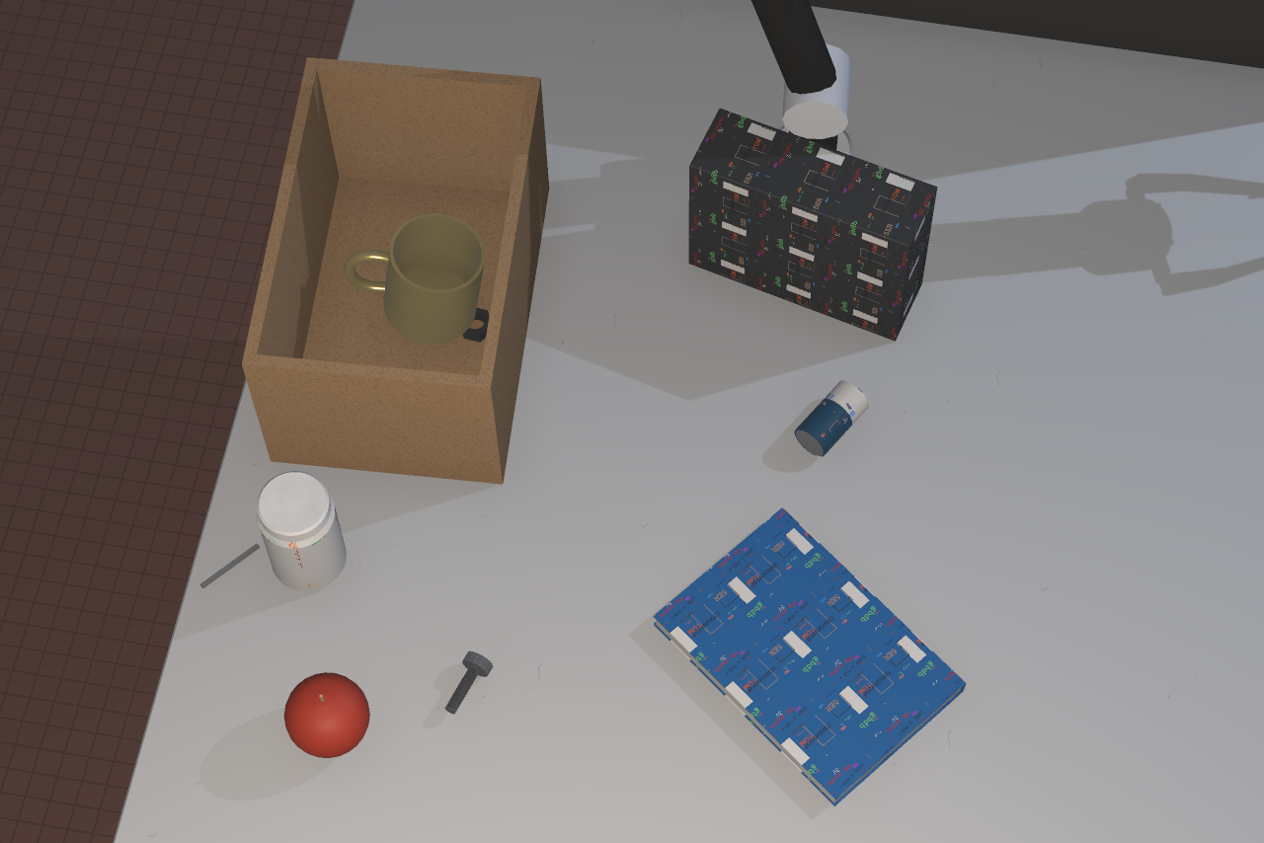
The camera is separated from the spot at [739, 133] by 7.3 feet.
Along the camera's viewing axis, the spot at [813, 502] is 7.3 feet out.
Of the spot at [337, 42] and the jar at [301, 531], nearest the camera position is the jar at [301, 531].
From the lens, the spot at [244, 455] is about 7.4 feet away.
